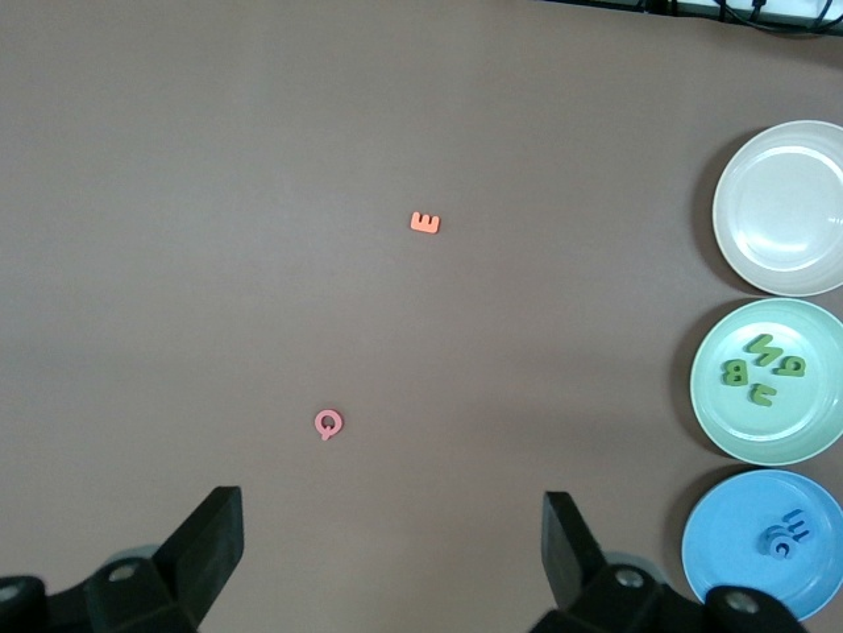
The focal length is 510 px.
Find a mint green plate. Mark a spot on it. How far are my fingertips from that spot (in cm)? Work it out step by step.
Where the fingertips would meet: pixel (393, 515), depth ≈ 16.4 cm
Mint green plate: pixel (768, 365), depth ≈ 60.9 cm
Forward = object depth − fingertip depth = 60.9 − 16.4 = 44.5 cm
Right of the fingertips ≈ 42.3 cm
Down from the fingertips ≈ -1.0 cm
Total distance = √(forward² + right² + down²) = √(44.5² + 42.3² + (-1.0)²) = 61.4 cm
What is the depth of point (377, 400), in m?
0.63
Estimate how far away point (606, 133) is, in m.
0.60
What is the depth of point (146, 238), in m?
0.62
